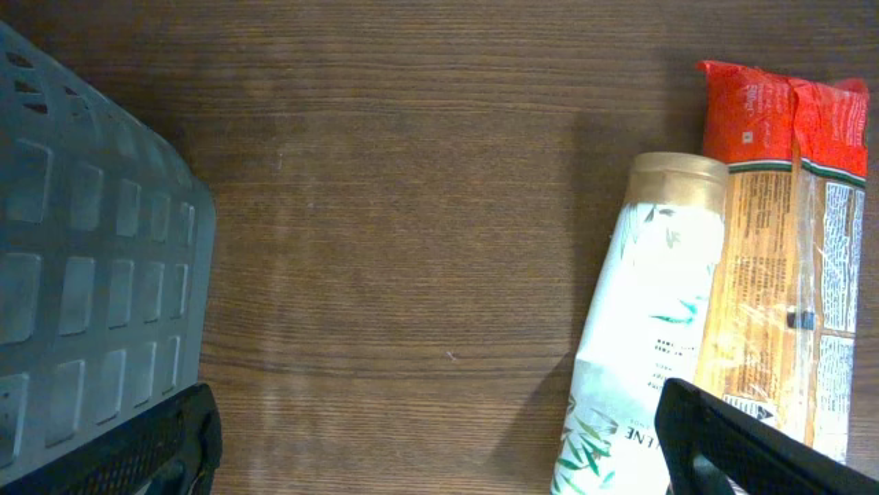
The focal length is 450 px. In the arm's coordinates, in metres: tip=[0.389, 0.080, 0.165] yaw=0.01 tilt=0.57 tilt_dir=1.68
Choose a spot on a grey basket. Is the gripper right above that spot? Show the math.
Grey basket: pixel (107, 220)
Where the gripper would land: (457, 337)
Gap right in the image ≈ -0.131 m
Gap up in the image ≈ 0.051 m
Image right, in the arm's axes = (cos(yaw), sin(yaw)) = (cos(0.01), sin(0.01)) = (1.000, 0.010)
Image up, in the arm's axes = (-sin(yaw), cos(yaw)) = (-0.010, 1.000)
Move = gap right · image right + gap up · image up = -0.131 · (1.000, 0.010) + 0.051 · (-0.010, 1.000) = (-0.132, 0.050) m
Goal = tip + move = (0.389, 0.080) + (-0.132, 0.050) = (0.257, 0.130) m
Length of the move = √((-0.132)² + 0.050²) = 0.141 m
Lined up (within 0.02 m)? 0.141 ≥ 0.02, so no
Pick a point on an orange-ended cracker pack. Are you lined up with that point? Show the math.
Orange-ended cracker pack: pixel (786, 123)
Where the gripper would land: (457, 337)
Gap right in the image ≈ 0.171 m
Gap up in the image ≈ 0.113 m
Image right, in the arm's axes = (cos(yaw), sin(yaw)) = (cos(0.01), sin(0.01)) = (1.000, 0.010)
Image up, in the arm's axes = (-sin(yaw), cos(yaw)) = (-0.010, 1.000)
Move = gap right · image right + gap up · image up = 0.171 · (1.000, 0.010) + 0.113 · (-0.010, 1.000) = (0.170, 0.115) m
Goal = tip + move = (0.389, 0.080) + (0.170, 0.115) = (0.559, 0.195) m
Length of the move = √(0.170² + 0.115²) = 0.205 m
Lined up (within 0.02 m)? 0.205 ≥ 0.02, so no
